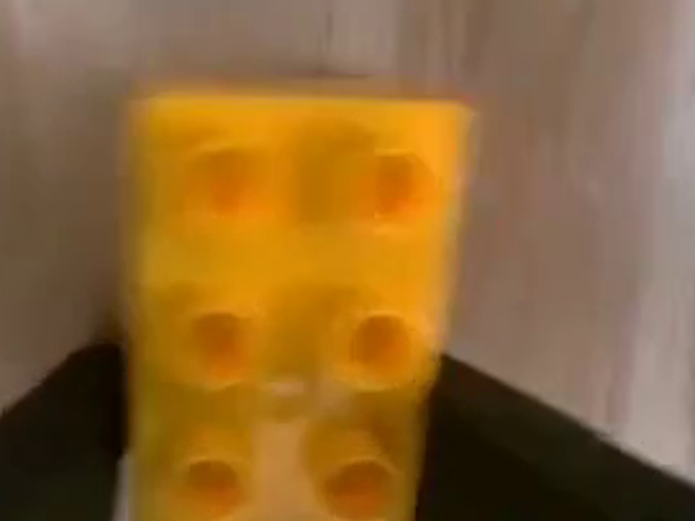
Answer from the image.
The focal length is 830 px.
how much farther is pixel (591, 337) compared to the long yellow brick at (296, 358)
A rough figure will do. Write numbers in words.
Thirty-two millimetres
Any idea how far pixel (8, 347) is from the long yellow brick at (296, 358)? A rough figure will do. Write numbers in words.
Thirty-five millimetres
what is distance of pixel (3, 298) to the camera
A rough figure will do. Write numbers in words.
Ninety-three millimetres
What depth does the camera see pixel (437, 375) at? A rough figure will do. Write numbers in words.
Ninety-five millimetres
